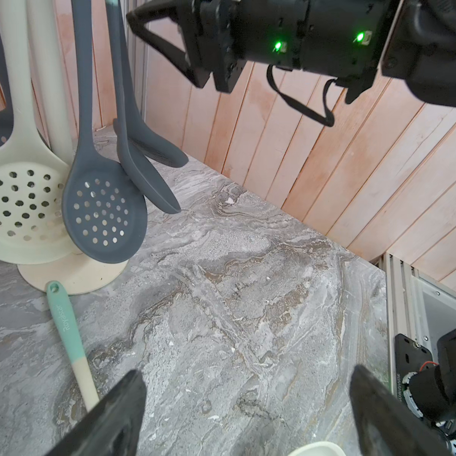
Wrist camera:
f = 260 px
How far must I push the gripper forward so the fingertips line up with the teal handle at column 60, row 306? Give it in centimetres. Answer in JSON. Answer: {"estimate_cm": 17.5}
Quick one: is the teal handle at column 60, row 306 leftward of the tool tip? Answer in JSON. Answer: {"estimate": true}
